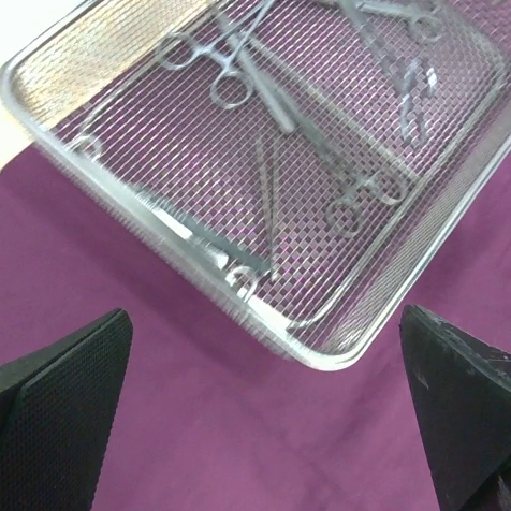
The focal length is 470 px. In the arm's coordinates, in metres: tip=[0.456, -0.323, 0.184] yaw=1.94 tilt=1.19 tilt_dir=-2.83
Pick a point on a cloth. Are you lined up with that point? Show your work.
Cloth: at (256, 435)
Going straight down, the gripper lands at: (229, 363)
Error right in the image ≈ 0.018 m
Error up in the image ≈ -0.042 m
Image right, in the arm's axes = (cos(yaw), sin(yaw)) = (cos(1.94), sin(1.94)) = (-0.361, 0.933)
Image up, in the arm's axes = (-sin(yaw), cos(yaw)) = (-0.933, -0.361)
Move = error right × image right + error up × image up = 0.018 × (-0.361, 0.933) + (-0.042) × (-0.933, -0.361) = (0.033, 0.032) m
New position = tip + move = (0.456, -0.323) + (0.033, 0.032) = (0.489, -0.291) m
Distance to move = √(0.033² + 0.032²) = 0.046 m
Lined up (within 0.02 m)? 0.046 ≥ 0.02, so no
